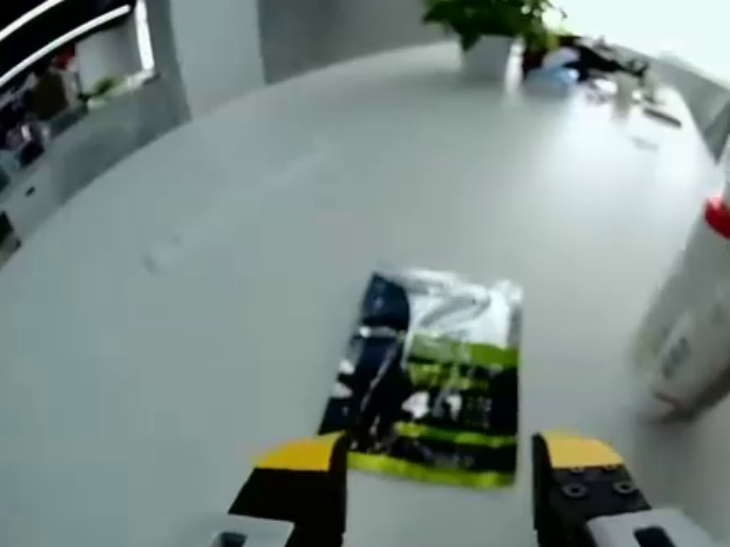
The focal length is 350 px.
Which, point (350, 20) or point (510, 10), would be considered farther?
point (350, 20)

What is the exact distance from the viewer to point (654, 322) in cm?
17.2

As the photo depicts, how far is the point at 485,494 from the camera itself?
0.507 feet

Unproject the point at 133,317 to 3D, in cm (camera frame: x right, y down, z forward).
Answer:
(-23.3, 3.9, 29.4)

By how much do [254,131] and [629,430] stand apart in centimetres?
69.5

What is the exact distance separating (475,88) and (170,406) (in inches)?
32.06

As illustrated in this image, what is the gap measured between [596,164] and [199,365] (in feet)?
1.732

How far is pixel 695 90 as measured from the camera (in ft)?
3.679

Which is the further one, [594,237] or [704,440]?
[594,237]

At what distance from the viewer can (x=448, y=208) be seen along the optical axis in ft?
1.138

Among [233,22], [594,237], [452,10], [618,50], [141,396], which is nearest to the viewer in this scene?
[141,396]

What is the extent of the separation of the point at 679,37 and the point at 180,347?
2456 millimetres

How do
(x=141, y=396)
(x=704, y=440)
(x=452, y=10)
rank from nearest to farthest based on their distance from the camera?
1. (x=704, y=440)
2. (x=141, y=396)
3. (x=452, y=10)

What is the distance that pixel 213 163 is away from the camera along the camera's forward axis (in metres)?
0.531

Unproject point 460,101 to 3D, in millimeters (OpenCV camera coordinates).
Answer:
(177, -344, 624)

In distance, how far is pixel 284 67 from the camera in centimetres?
265.0

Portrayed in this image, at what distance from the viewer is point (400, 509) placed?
0.516 ft

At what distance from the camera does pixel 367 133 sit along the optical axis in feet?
1.711

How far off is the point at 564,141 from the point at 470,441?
1.603 feet

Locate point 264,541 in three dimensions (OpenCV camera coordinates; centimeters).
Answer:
(-2.5, 5.6, 5.8)

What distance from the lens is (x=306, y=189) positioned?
1.342 ft

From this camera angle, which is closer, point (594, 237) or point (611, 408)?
point (611, 408)

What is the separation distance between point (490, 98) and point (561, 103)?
0.168 metres
